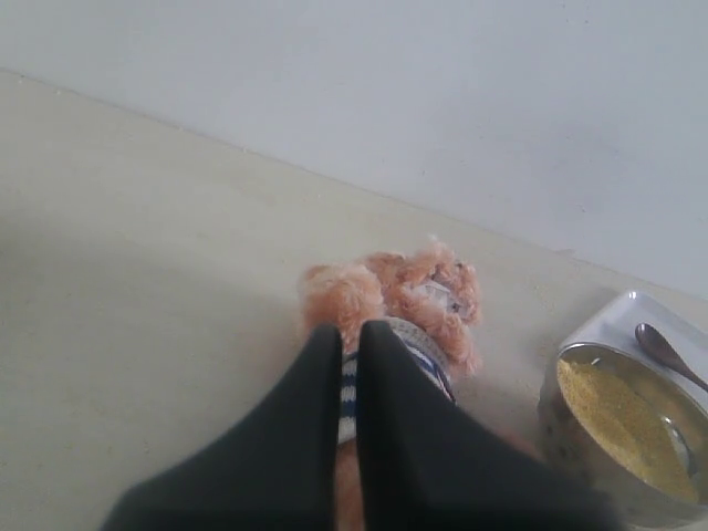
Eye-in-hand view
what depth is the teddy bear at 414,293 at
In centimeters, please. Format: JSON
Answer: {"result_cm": 36.9}
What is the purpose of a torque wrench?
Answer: A torque wrench is used to tighten a fastener to a specified torque.
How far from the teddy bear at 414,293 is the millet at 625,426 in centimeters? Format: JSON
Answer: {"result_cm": 20.7}
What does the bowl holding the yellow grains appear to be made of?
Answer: Shiny metal
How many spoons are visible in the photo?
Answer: One spoon
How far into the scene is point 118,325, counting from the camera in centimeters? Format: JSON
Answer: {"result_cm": 39.0}
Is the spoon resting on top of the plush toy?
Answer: No, it is not.
